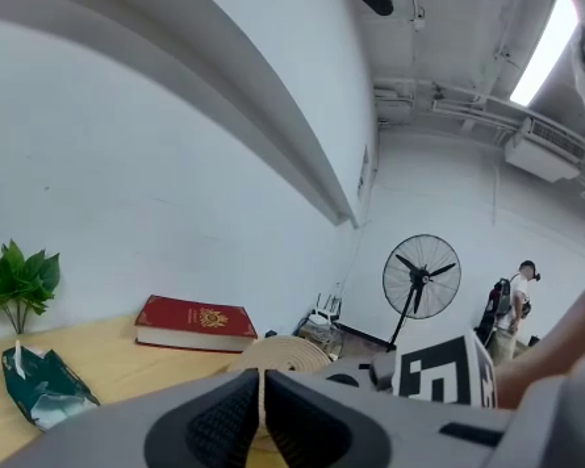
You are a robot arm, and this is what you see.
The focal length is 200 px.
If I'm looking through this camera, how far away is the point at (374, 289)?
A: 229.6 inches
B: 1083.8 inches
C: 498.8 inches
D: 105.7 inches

D

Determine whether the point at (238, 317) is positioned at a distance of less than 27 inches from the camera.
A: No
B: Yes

B

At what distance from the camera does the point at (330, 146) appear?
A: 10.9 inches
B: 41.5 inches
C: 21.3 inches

B

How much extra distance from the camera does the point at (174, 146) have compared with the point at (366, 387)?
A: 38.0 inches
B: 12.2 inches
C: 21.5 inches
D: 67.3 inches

B

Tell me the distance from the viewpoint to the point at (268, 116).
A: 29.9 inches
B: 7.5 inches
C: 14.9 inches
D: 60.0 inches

A

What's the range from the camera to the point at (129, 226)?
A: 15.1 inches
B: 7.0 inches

A

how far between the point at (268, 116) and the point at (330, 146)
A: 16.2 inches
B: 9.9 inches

A

